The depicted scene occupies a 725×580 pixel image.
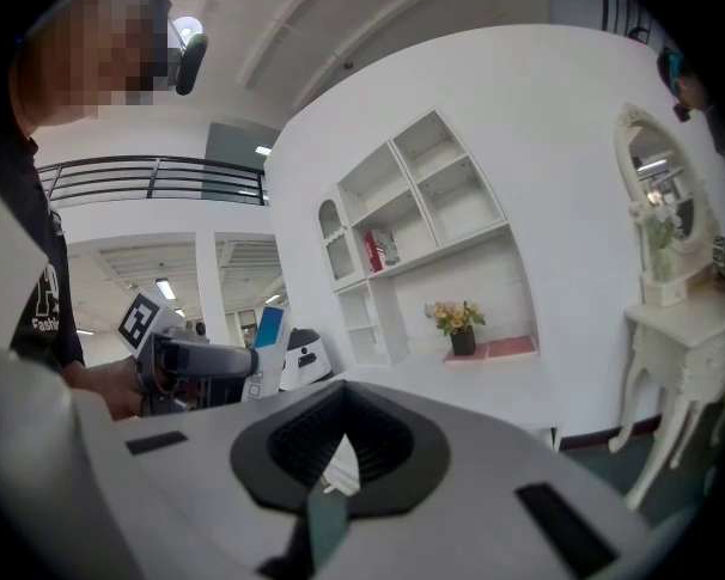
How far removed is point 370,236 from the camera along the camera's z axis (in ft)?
3.33

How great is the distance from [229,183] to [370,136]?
2.17 meters

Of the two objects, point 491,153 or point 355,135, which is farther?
point 355,135

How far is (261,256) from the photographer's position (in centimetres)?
286.2

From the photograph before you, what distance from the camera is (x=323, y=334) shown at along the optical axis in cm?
167.2

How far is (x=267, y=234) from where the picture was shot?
211.3 centimetres

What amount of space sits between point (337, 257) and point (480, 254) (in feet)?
2.63

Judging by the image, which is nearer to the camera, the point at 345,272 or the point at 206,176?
the point at 345,272

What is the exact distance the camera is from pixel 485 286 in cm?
81.2

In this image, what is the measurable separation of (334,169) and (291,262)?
3.528 feet

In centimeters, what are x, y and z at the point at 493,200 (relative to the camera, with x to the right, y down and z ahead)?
(49.0, -33.4, 55.9)

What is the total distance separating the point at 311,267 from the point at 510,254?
4.980ft

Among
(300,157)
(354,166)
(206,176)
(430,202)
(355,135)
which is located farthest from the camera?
(206,176)

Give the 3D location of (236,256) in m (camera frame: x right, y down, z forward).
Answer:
(-2.018, -0.552, 2.506)

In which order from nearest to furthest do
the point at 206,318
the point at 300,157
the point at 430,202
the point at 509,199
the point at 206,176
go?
the point at 509,199, the point at 430,202, the point at 206,318, the point at 300,157, the point at 206,176

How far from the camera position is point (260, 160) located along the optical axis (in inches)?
136.99

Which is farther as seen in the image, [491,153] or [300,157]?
[300,157]

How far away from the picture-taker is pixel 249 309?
21.065 ft

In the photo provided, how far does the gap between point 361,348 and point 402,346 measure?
0.28 meters

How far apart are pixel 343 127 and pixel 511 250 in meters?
1.52

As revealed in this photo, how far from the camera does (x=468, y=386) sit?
534 mm

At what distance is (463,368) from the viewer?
0.67 m

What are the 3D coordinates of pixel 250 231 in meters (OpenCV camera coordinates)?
(-1.358, -0.728, 1.931)
